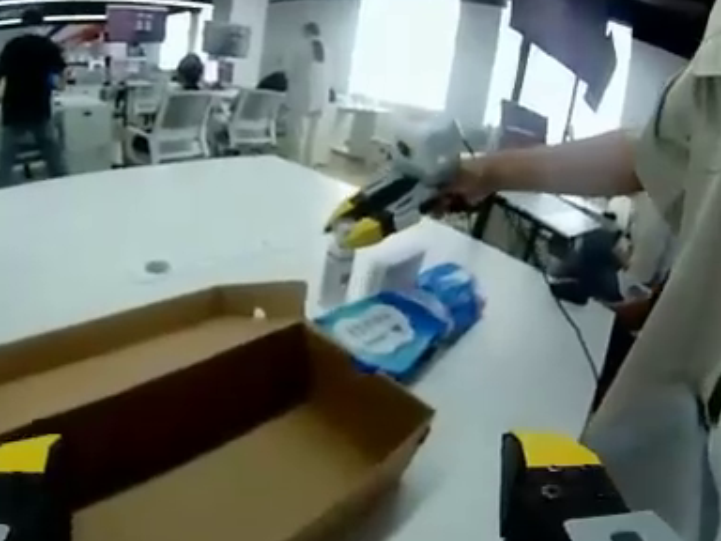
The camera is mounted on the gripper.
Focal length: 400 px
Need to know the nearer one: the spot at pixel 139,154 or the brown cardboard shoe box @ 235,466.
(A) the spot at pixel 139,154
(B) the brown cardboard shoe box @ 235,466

B

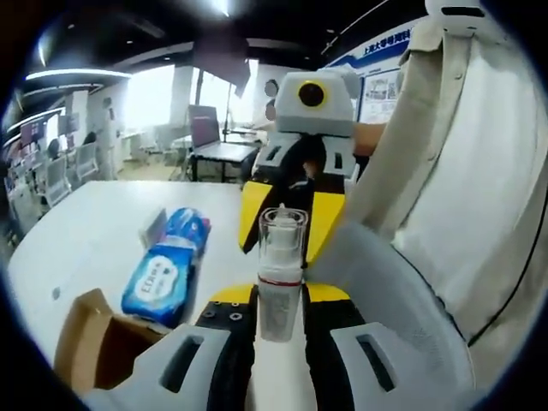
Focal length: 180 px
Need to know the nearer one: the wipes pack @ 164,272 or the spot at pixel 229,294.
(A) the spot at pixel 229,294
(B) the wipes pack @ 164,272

A

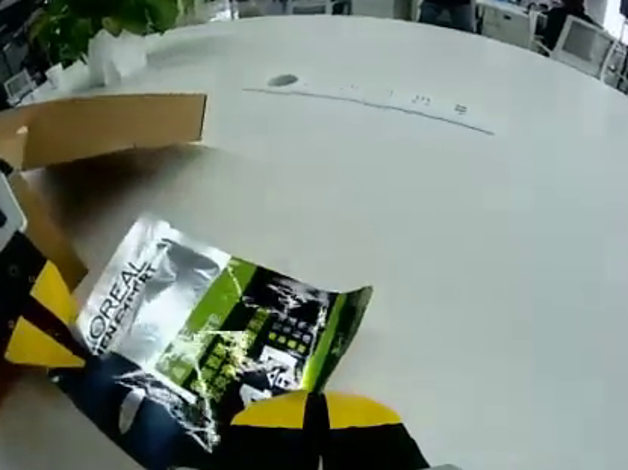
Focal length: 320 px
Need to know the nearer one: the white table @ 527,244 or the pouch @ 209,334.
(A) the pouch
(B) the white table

A

